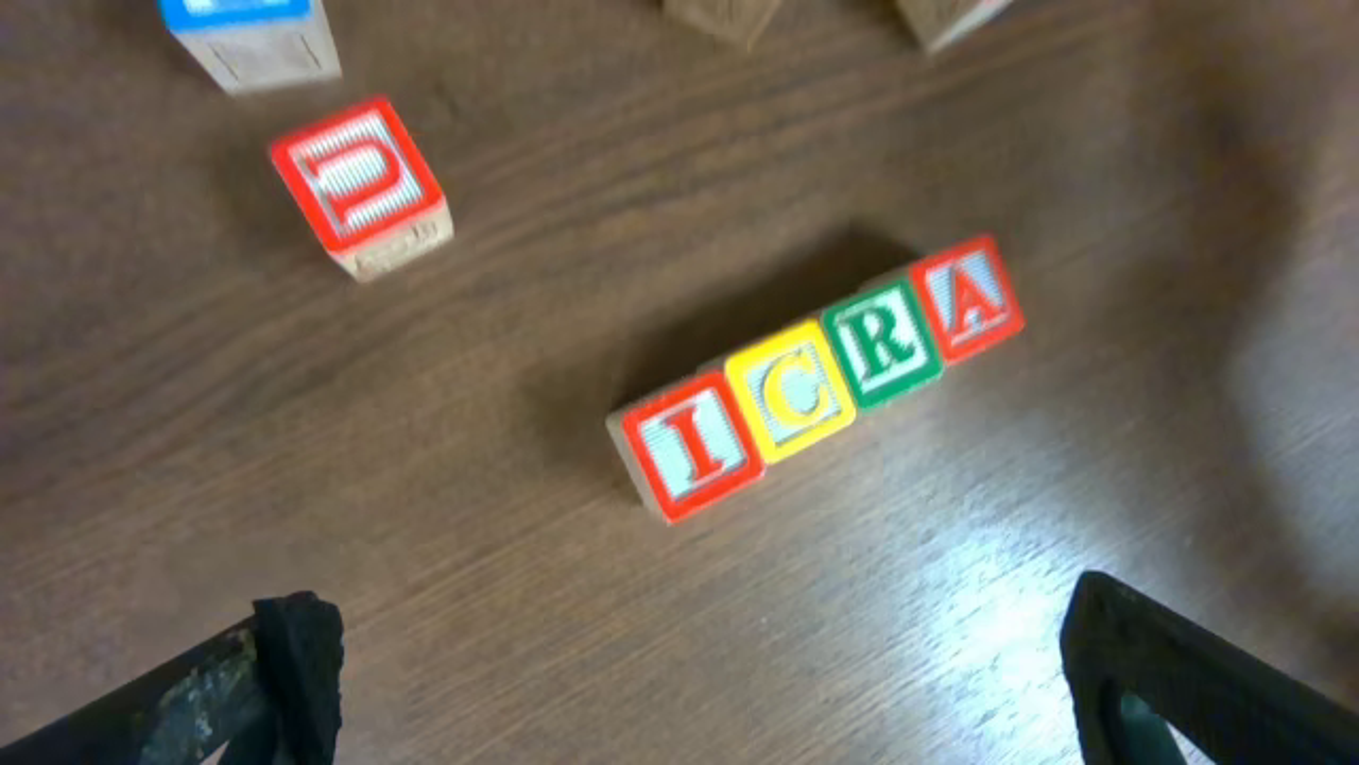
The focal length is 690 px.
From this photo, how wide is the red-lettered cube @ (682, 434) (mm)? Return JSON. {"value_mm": 32}
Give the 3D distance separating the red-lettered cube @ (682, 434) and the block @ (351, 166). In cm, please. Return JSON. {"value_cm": 10.2}
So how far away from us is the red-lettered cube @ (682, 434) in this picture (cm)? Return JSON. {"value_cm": 17.7}
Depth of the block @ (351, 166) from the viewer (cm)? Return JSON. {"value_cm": 16.1}
